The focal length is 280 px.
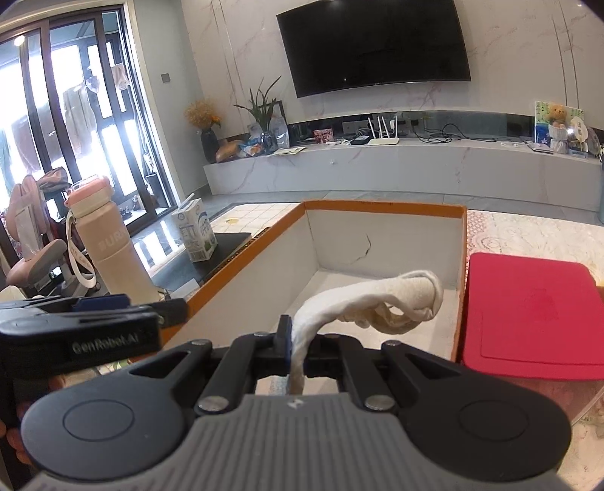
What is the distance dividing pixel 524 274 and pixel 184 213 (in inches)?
19.03

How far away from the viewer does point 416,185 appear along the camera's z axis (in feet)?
5.10

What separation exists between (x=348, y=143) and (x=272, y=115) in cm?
67.4

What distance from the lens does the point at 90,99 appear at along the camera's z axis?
6.405 ft

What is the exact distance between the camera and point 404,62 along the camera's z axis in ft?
4.21

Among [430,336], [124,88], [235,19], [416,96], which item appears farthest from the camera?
[124,88]

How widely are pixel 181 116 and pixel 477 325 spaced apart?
271.1 centimetres

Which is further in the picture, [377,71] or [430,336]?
[377,71]

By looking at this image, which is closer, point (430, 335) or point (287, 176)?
point (430, 335)

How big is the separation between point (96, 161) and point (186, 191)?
107.6 cm

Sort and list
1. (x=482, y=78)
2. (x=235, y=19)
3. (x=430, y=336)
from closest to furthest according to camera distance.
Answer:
(x=430, y=336) → (x=482, y=78) → (x=235, y=19)

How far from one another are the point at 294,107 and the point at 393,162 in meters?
0.89

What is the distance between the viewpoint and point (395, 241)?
322mm

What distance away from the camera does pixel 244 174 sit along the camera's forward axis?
2.22m

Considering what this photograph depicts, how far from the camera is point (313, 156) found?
1.81 metres

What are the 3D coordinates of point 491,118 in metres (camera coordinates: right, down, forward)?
(1.168, -0.821, 1.268)

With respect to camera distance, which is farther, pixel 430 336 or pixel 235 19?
pixel 235 19

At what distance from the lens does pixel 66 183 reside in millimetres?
1489

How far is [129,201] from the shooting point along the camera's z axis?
244.6 centimetres

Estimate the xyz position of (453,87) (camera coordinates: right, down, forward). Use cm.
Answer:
(92.9, -100.2, 128.9)

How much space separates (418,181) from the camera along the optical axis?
5.029 ft

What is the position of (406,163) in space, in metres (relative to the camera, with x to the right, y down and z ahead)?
(0.634, -0.530, 1.515)

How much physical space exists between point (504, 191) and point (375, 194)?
81.2 centimetres
